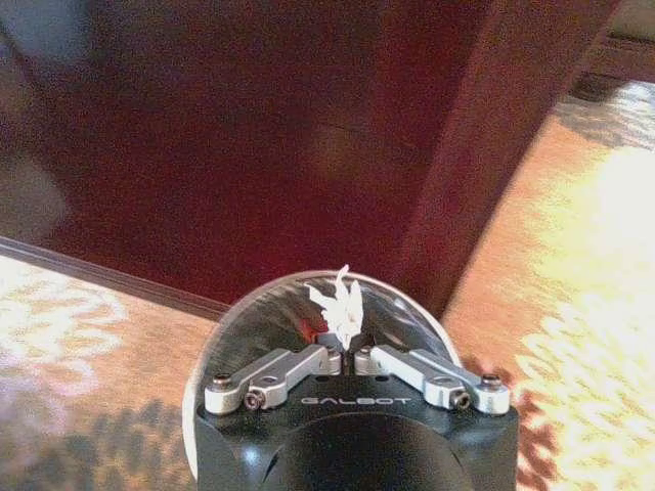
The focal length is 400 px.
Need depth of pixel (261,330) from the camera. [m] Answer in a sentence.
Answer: It's about 0.394 m away.
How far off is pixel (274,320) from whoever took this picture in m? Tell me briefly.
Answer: 0.396 m, roughly.
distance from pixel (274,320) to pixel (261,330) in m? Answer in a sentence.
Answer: It's about 0.016 m.
